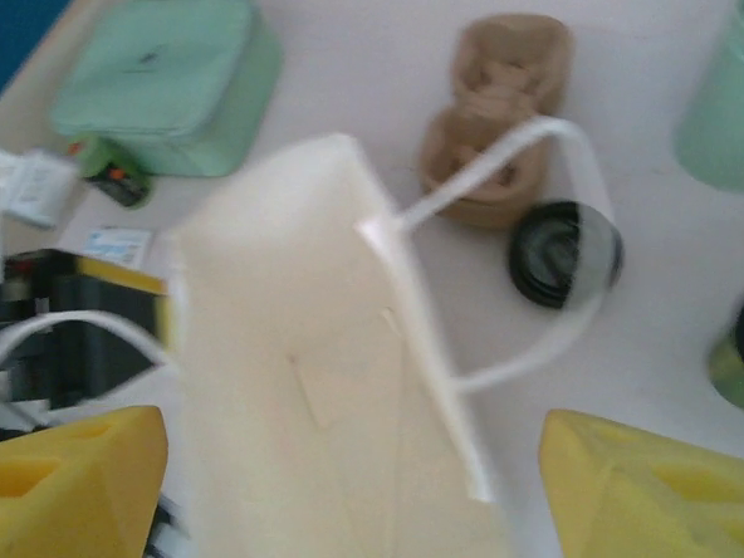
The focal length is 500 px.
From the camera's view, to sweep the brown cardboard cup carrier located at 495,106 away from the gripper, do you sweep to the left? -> no
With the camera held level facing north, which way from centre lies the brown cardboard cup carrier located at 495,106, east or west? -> east
